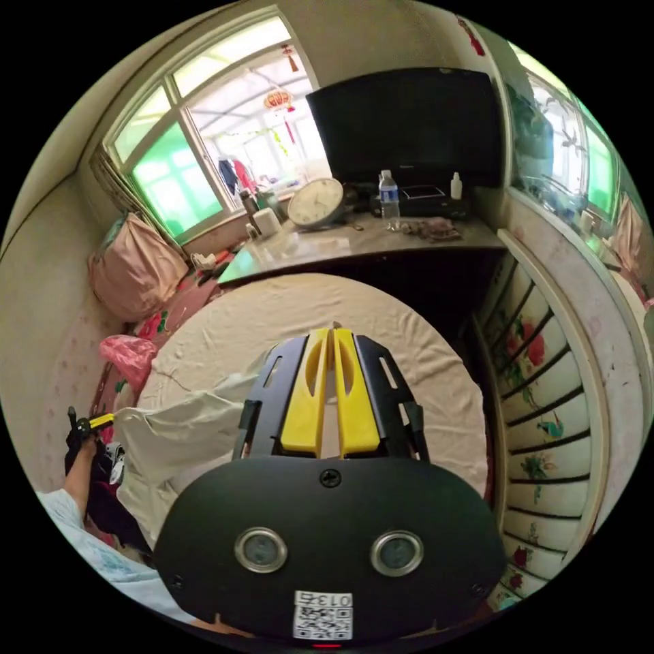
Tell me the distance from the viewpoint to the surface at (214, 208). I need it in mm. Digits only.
1110
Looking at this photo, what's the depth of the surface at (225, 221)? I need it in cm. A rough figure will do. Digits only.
114
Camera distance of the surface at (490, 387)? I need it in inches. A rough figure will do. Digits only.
26
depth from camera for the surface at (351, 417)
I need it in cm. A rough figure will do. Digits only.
7
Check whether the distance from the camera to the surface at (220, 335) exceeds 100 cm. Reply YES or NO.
NO
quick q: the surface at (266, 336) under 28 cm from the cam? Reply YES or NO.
NO
